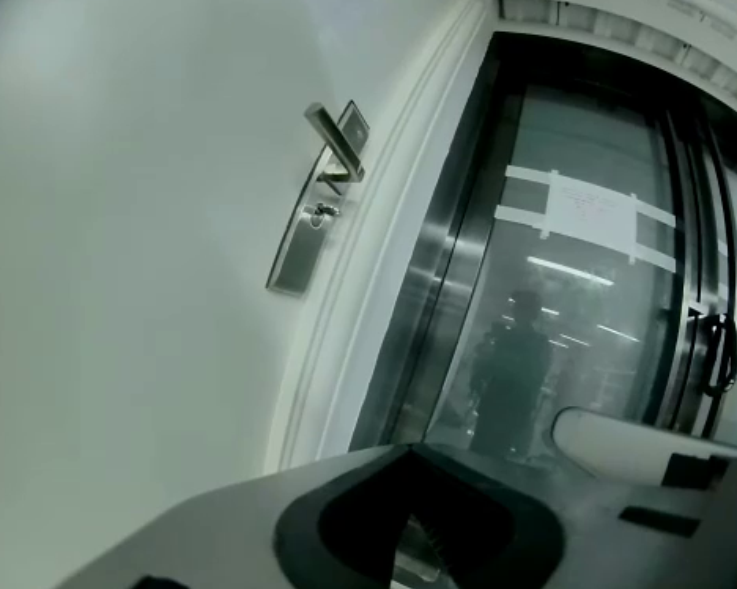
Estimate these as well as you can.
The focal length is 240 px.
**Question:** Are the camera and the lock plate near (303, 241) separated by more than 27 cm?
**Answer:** Yep.

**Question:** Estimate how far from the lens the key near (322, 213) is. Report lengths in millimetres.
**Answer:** About 372 mm.

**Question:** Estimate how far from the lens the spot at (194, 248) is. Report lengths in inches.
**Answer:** About 9.5 in.

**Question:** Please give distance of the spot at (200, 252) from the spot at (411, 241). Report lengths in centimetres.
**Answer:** About 51.4 cm.

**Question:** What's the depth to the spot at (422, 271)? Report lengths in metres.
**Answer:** About 0.654 m.

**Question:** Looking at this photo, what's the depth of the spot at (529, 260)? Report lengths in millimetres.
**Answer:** About 636 mm.

